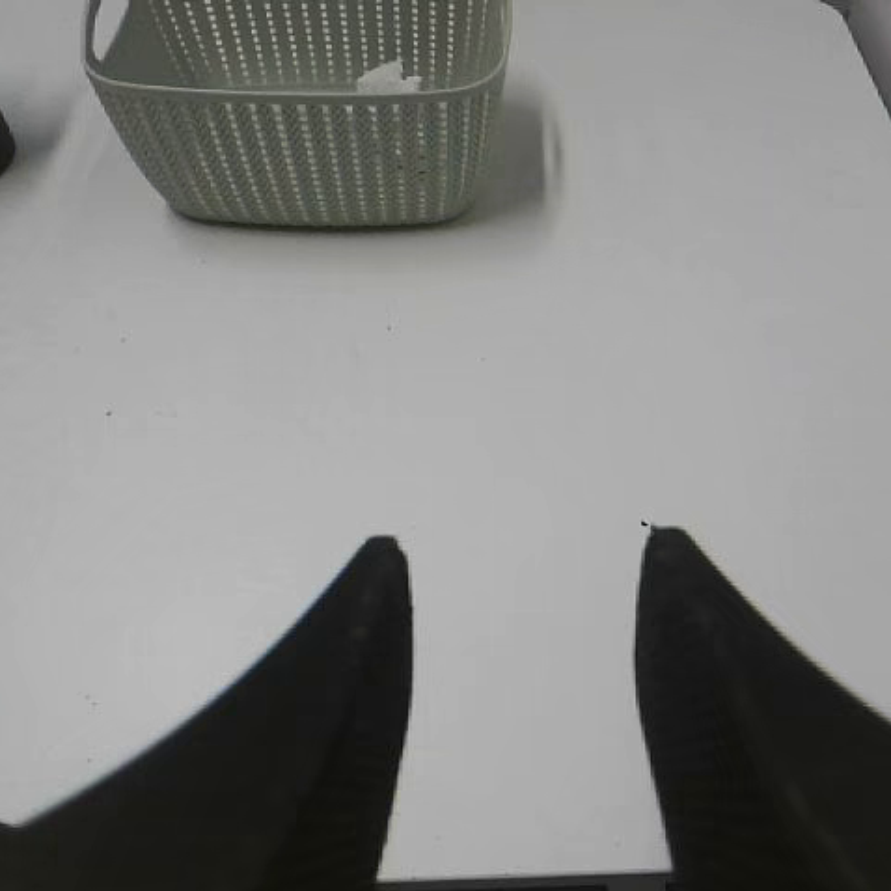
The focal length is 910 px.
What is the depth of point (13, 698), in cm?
33.2
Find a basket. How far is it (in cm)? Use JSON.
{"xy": [230, 97], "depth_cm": 41.4}
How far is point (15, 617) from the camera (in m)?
0.350
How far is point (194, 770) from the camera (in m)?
0.068
